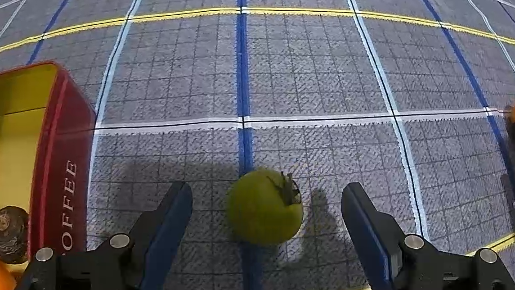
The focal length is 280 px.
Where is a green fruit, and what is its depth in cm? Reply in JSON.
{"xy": [265, 199], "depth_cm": 11.3}
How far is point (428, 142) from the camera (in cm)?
16.7
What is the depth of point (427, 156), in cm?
16.2
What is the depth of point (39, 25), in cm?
21.7
